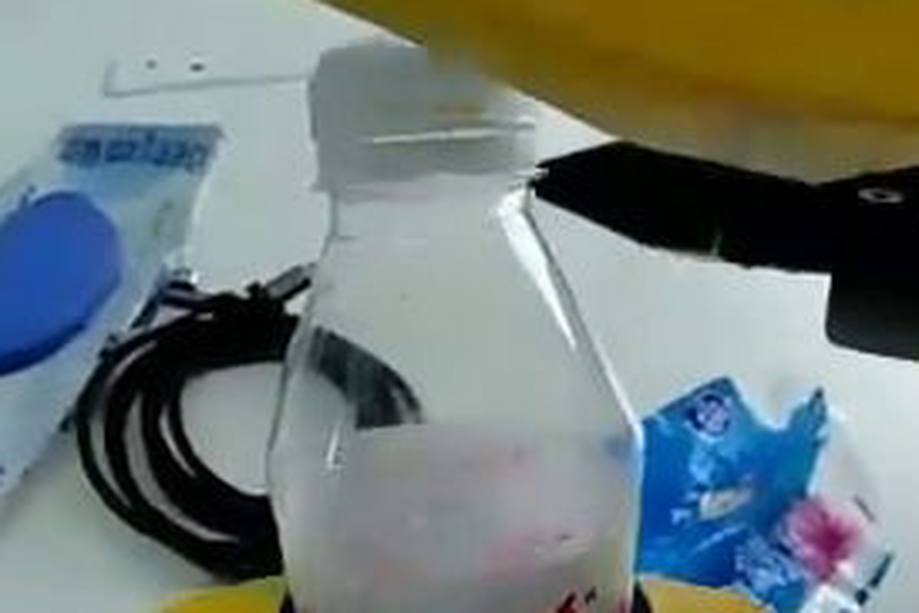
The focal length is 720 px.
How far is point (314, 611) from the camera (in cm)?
9.2
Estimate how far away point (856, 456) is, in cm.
25.7
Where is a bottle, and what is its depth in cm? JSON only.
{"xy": [452, 446], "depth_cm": 9.0}
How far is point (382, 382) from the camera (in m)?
0.093
